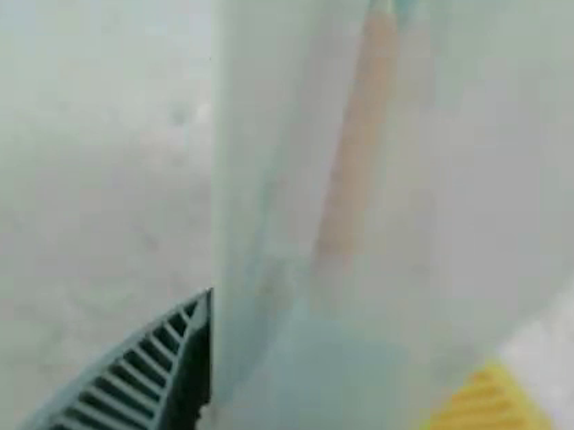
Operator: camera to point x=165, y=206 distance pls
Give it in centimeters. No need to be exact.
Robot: About 24 centimeters.
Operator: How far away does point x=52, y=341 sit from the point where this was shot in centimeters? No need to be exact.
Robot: About 21 centimeters.
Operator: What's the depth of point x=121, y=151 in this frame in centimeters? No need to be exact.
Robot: About 25 centimeters.
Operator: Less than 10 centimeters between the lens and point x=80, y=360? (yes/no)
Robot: No.
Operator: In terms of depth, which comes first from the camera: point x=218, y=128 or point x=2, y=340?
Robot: Point x=2, y=340.
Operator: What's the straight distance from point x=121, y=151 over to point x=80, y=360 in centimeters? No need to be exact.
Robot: About 9 centimeters.
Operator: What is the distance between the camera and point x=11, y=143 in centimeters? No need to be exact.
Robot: About 25 centimeters.
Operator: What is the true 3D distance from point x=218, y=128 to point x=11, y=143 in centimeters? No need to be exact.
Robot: About 9 centimeters.
